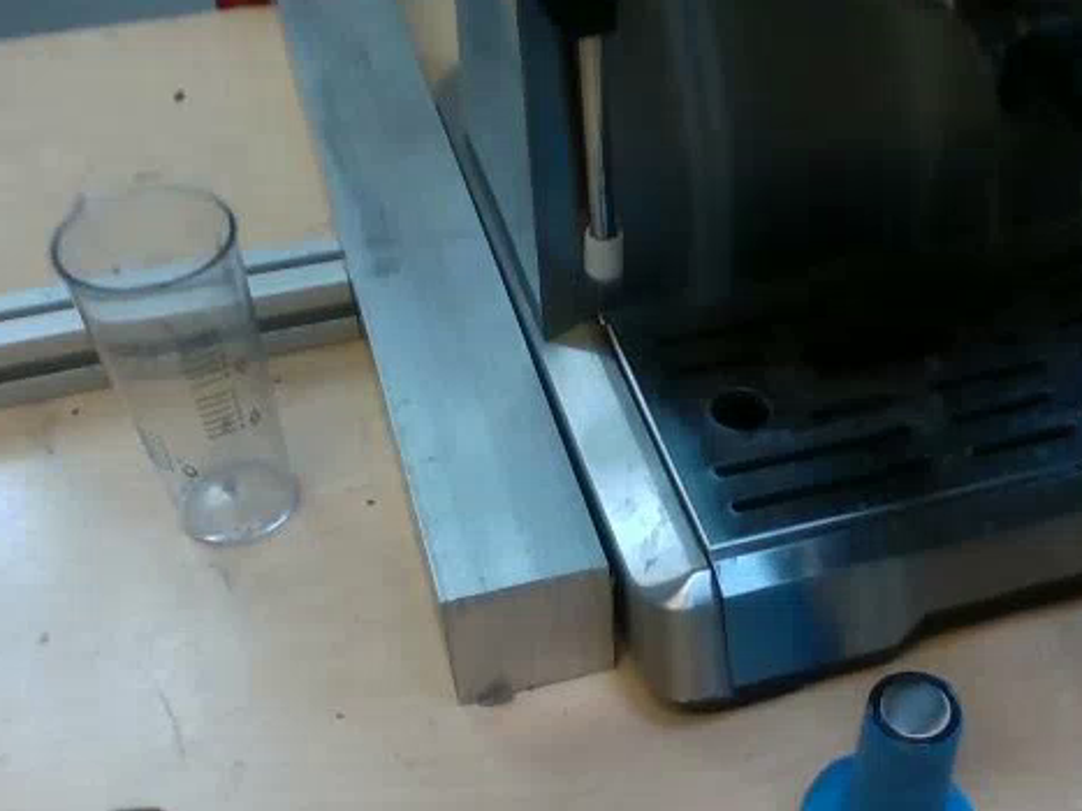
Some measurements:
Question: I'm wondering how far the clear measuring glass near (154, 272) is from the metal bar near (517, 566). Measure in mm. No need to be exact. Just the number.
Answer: 152

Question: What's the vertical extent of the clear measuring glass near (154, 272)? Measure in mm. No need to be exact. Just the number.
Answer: 112

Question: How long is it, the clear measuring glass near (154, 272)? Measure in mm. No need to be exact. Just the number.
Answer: 118

